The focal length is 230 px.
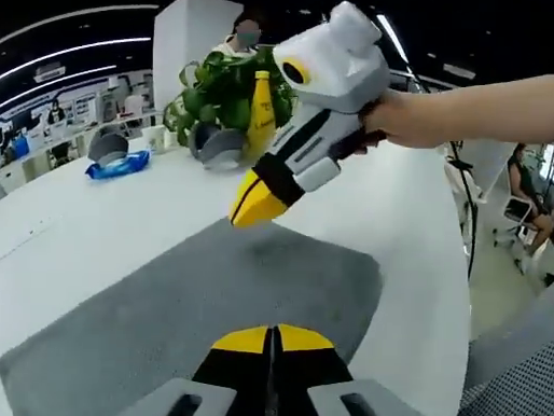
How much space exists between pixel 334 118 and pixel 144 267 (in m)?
0.225

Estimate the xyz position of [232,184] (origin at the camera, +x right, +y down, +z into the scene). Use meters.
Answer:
(-0.079, -0.041, 0.396)

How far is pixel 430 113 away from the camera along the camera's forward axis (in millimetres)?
147

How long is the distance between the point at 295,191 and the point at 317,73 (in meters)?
0.089

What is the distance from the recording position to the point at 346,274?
20.9cm

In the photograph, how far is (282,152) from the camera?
191 mm

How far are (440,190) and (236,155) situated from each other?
478 millimetres

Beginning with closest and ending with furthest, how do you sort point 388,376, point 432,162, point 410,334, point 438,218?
point 388,376 → point 410,334 → point 438,218 → point 432,162

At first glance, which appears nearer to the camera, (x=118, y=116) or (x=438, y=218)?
(x=438, y=218)

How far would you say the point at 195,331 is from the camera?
14.6 cm

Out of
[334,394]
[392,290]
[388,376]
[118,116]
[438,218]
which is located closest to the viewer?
[334,394]

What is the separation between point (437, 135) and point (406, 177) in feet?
1.244

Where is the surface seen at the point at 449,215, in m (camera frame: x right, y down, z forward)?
(0.322, 0.008, 0.336)

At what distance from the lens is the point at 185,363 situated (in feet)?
0.396

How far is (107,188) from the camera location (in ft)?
1.285

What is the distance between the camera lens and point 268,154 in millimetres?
199

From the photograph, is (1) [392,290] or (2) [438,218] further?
(2) [438,218]

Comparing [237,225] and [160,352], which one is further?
[237,225]

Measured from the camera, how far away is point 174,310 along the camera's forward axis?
0.160m

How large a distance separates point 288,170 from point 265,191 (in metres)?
0.023

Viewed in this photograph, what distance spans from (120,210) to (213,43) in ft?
11.299

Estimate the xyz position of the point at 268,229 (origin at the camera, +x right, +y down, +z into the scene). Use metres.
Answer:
(-0.010, 0.025, 0.275)

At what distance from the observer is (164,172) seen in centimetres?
45.3
